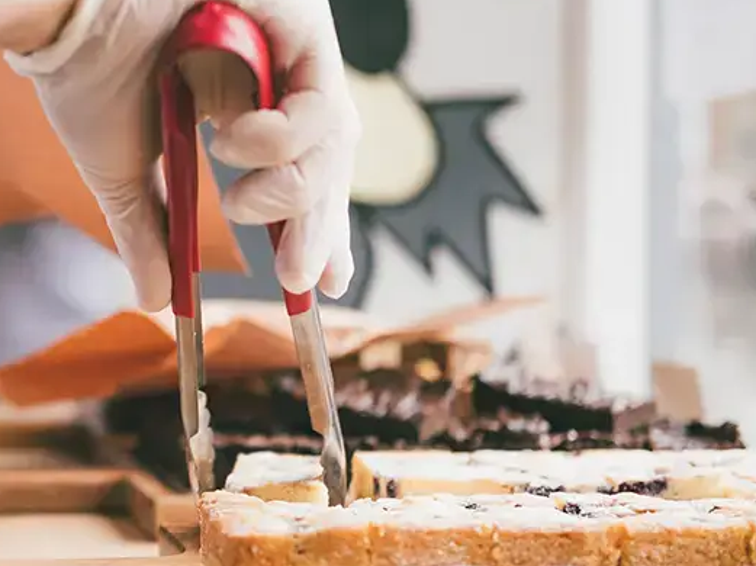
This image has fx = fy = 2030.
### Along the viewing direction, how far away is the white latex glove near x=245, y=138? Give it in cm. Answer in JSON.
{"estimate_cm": 81.5}

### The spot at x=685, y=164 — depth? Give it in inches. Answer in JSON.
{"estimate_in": 57.4}

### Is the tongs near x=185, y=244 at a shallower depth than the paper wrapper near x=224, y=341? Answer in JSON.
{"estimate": true}

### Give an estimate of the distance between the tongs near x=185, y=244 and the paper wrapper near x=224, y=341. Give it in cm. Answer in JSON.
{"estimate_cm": 23.0}

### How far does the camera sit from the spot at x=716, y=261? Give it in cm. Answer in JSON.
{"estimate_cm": 140.1}

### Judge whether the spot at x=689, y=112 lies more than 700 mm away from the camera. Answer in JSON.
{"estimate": true}

